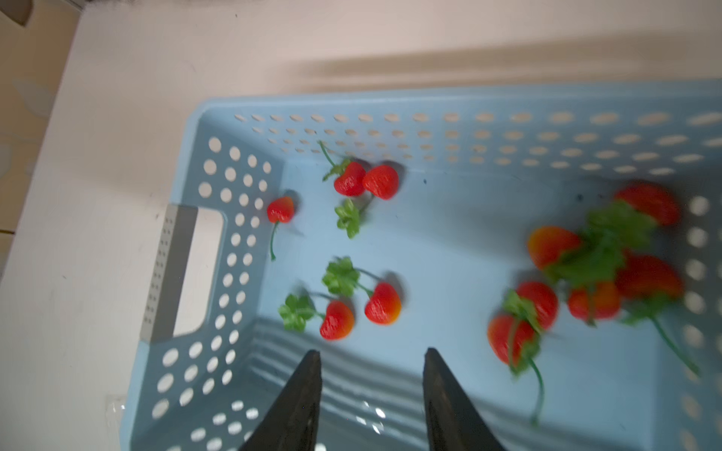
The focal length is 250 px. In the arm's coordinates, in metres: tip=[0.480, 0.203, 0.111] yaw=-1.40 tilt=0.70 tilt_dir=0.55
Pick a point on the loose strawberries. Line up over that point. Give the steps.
Loose strawberries: at (382, 304)
Where the gripper would land: (403, 321)
Error right in the picture ≈ -0.012 m
Error up in the picture ≈ 0.012 m
Picture right, in the arm's axes = (cos(yaw), sin(yaw)) = (cos(-1.40), sin(-1.40)) = (0.170, -0.985)
Picture up, in the arm's axes = (-sin(yaw), cos(yaw)) = (0.985, 0.170)
Move = error right · picture right + error up · picture up = -0.012 · (0.170, -0.985) + 0.012 · (0.985, 0.170) = (0.010, 0.014) m
Target = tip + move = (0.480, 0.203) + (0.010, 0.014) = (0.490, 0.217) m
Distance to move = √(0.010² + 0.014²) = 0.017 m
Lined up to begin with (within 0.02 m)? 0.017 < 0.02, so yes
